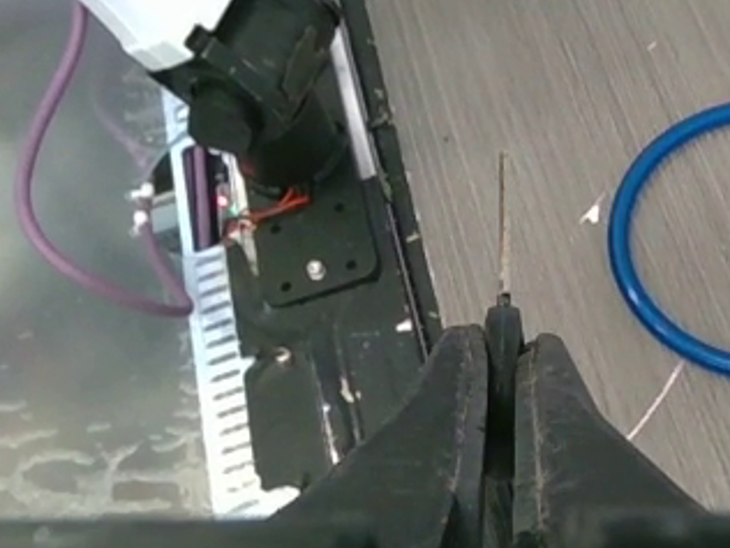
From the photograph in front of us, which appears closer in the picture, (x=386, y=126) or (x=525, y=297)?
(x=525, y=297)

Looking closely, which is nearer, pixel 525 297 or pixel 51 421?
pixel 525 297

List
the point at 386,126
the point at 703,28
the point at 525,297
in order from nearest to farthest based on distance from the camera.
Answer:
the point at 525,297 < the point at 703,28 < the point at 386,126

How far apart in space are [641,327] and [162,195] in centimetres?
31.3

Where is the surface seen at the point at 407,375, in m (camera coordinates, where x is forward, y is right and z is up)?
(0.554, 0.026, -0.055)

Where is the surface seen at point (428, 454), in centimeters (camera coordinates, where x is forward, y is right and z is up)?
(9.5, 0.6, -1.7)

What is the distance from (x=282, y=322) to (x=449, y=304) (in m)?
0.10

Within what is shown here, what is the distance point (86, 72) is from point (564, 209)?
0.36 m

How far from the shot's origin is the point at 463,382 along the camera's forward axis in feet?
0.39

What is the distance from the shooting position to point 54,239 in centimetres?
66.9

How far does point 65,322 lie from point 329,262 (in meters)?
0.17

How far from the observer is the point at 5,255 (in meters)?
0.67

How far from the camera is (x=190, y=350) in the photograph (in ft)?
1.97

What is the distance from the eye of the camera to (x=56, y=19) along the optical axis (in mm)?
757

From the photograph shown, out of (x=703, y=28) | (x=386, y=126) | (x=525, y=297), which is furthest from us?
(x=386, y=126)

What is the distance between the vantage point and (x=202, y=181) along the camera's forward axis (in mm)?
650

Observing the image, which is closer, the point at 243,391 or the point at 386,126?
the point at 243,391

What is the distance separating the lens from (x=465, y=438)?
99 millimetres

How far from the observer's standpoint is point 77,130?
70.3 cm

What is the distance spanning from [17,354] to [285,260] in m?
0.17

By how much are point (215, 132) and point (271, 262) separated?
0.09 metres

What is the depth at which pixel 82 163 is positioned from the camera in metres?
0.69

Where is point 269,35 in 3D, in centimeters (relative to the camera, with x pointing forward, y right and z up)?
(51.3, -4.6, 12.1)
